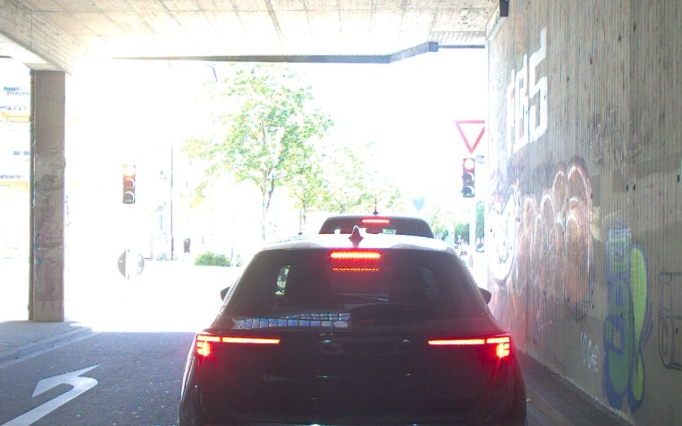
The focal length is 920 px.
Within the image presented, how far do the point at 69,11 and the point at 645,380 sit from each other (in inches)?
412

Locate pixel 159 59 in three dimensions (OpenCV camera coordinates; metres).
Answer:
(-3.43, -2.78, 17.80)

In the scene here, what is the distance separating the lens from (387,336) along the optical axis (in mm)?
4277

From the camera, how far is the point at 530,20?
11.9m

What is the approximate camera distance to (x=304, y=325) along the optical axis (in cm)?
437

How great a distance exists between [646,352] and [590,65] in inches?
118

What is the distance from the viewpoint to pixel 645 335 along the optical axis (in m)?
7.03

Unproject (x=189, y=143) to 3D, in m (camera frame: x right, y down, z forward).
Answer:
(-9.27, -4.06, 57.47)

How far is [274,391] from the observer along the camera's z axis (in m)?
4.36

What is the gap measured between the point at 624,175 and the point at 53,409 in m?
5.38

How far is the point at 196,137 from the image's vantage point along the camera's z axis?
5661cm

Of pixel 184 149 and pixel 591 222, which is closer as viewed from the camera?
pixel 591 222

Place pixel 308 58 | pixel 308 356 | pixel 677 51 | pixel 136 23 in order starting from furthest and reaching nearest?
pixel 308 58 > pixel 136 23 > pixel 677 51 > pixel 308 356

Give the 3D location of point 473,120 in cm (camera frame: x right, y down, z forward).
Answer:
(283, -190, 1961)

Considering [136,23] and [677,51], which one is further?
[136,23]

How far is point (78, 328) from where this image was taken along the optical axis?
14.8m

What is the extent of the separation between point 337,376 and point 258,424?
1.40 feet

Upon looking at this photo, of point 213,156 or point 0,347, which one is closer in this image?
point 0,347

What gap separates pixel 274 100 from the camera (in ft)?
192

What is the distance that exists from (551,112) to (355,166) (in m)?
68.9

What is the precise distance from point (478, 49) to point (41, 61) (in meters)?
7.49

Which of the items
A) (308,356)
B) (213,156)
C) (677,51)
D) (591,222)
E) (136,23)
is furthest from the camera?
(213,156)

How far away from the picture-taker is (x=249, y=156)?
54.8m
